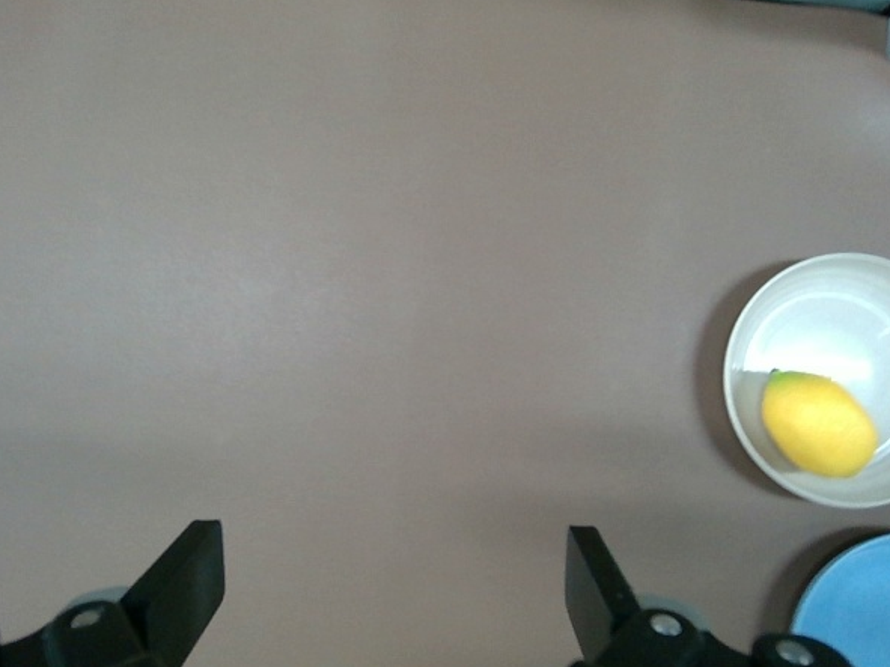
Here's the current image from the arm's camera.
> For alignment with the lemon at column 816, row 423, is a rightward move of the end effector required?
yes
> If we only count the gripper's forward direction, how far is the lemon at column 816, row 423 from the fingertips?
10.2 inches
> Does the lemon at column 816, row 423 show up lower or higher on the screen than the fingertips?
higher
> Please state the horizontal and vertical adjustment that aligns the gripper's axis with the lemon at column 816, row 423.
right by 11.5 inches / down by 1.1 inches
